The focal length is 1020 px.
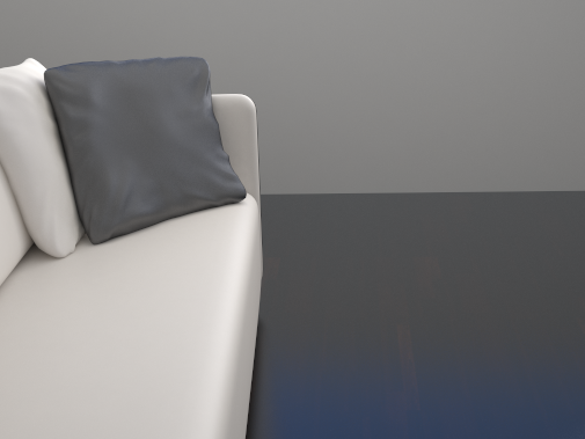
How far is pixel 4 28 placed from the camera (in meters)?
4.21

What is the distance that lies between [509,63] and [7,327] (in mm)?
2580

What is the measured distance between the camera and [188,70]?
2.99m

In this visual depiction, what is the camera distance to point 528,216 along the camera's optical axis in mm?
3999

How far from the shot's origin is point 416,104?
13.8ft

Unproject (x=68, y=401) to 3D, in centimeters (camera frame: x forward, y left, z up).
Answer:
(188, 40, -31)

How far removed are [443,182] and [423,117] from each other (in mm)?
285

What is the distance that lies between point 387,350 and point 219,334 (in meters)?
0.91

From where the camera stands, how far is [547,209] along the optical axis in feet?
13.4

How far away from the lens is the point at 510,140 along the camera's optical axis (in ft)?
13.9

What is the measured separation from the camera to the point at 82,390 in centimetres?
191

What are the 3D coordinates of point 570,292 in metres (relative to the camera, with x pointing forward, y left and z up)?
(3.29, -0.85, -0.21)

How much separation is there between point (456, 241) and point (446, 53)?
2.75 feet

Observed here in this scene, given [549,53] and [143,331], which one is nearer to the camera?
[143,331]

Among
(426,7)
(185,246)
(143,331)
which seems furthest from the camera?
(426,7)

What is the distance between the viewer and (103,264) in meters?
2.53

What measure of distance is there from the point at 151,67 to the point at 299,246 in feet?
3.51

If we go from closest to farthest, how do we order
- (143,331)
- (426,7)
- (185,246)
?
(143,331) < (185,246) < (426,7)

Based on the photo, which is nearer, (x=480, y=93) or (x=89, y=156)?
(x=89, y=156)

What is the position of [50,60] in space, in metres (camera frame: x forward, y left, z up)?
(4.24, 1.03, 0.66)

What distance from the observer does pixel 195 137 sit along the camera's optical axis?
2.91 meters

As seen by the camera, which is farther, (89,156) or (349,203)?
(349,203)

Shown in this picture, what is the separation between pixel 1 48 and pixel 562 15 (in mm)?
2328
